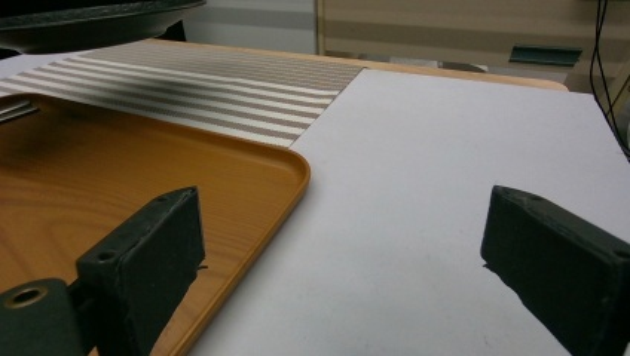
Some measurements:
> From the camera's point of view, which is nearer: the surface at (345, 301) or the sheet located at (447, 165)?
The surface at (345, 301).
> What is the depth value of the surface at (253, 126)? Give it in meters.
Approx. 0.307 m.
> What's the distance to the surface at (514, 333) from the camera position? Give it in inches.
Approx. 5.7 in.
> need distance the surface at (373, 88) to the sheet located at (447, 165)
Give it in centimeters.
Approx. 16.2 cm.
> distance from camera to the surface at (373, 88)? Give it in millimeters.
Approx. 375 mm.
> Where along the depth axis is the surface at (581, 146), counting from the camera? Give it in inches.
Approx. 10.6 in.
